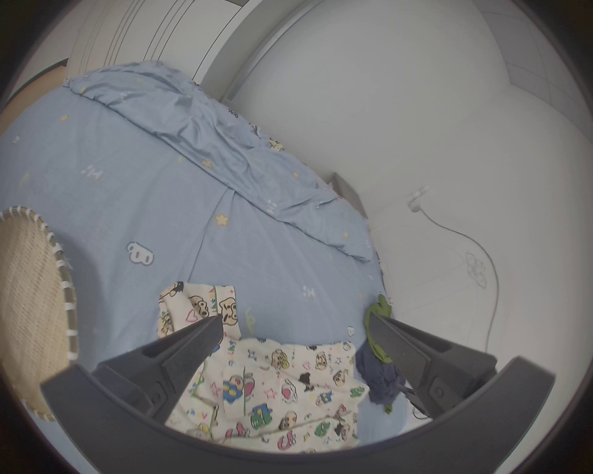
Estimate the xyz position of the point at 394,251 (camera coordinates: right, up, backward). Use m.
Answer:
(0.701, -0.106, -1.029)

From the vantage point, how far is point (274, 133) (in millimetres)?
1207

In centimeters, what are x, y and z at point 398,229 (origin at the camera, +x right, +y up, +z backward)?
(77.0, 5.7, -107.1)

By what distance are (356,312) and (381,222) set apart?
0.911m

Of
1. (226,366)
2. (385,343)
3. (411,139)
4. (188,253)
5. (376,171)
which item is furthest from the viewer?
(376,171)

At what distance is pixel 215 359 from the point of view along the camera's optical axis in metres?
0.199

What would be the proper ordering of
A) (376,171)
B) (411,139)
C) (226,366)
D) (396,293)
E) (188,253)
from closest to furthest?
(226,366) → (188,253) → (396,293) → (411,139) → (376,171)

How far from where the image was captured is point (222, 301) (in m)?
0.268

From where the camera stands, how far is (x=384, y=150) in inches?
50.05

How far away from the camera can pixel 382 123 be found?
1.077 metres

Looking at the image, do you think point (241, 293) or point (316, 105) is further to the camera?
point (316, 105)

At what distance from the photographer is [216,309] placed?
255 millimetres

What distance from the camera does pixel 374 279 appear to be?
2.768ft

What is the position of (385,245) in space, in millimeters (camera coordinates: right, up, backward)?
(675, -64, -1108)

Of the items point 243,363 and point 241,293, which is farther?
point 241,293

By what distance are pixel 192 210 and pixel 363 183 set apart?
5.440 feet

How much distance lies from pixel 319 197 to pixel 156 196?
0.562 m

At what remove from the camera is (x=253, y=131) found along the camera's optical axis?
2.192 feet

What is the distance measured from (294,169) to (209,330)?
0.648m

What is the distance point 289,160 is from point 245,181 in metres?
0.265

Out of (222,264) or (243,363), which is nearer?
(243,363)

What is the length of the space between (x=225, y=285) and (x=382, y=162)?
1.686 m

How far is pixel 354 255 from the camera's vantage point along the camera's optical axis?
753 mm
